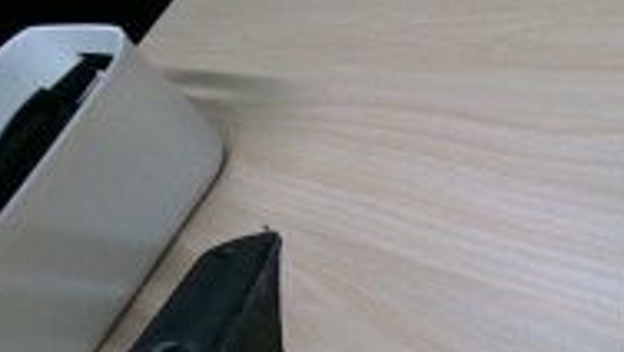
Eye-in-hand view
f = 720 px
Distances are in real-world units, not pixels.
Let me check the distance from pixel x=326, y=303 to pixel x=287, y=180.
0.098 m
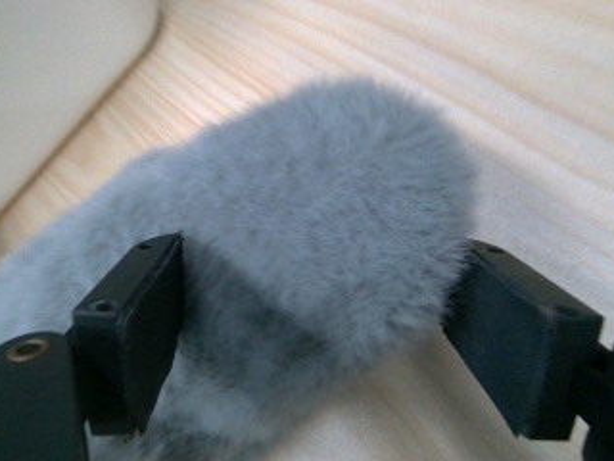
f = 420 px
Let me check the distance from pixel x=273, y=394 to pixel x=281, y=83.
0.137 m
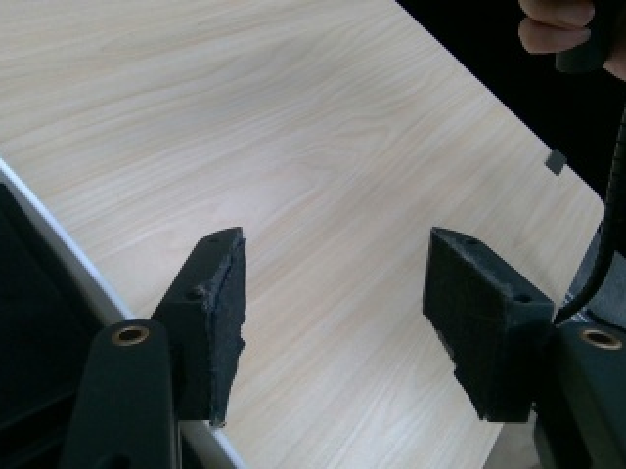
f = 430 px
Let me check the distance from pixel x=550, y=313 to pixel x=409, y=124.
0.406 m
